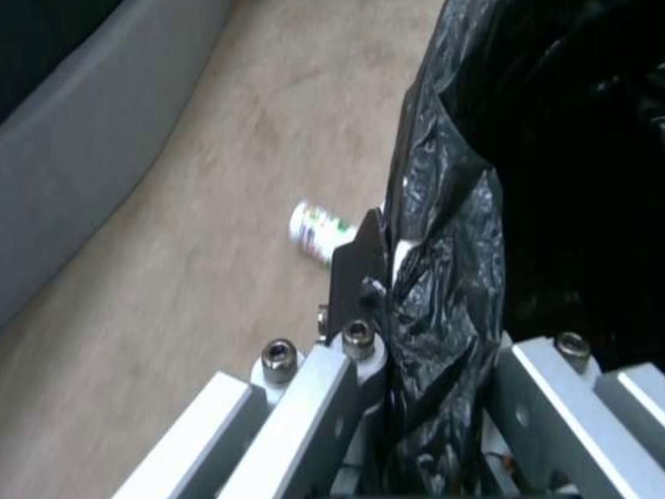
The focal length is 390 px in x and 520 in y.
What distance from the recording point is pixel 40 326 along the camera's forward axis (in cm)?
57.8

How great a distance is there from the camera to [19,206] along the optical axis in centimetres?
54.4

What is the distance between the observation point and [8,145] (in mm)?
508

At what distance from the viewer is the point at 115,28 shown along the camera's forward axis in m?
0.623

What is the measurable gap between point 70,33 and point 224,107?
283 mm

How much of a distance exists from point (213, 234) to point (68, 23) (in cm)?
31.0

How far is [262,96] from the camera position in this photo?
807 mm

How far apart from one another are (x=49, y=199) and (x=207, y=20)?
0.479 meters

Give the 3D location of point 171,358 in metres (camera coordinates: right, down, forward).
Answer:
(-0.210, 0.107, 0.512)

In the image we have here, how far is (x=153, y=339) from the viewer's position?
0.533 m

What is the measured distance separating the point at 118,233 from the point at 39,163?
5.42 inches

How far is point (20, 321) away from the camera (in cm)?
58.8

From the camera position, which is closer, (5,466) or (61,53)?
(5,466)

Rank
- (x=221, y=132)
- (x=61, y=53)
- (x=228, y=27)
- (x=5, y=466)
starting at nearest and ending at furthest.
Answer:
1. (x=5, y=466)
2. (x=61, y=53)
3. (x=221, y=132)
4. (x=228, y=27)

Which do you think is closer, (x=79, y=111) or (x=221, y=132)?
(x=79, y=111)

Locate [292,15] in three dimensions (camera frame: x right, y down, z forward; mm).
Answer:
(-102, -447, 976)

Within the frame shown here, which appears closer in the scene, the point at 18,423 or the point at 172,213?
the point at 18,423

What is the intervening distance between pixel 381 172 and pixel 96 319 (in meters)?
0.462

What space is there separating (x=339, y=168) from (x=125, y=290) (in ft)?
1.191

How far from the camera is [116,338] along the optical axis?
54.4cm

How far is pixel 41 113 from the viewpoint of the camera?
0.533 metres

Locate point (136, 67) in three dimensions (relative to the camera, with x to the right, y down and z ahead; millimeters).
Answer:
(-336, -234, 663)

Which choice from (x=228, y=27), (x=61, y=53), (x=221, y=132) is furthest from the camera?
(x=228, y=27)
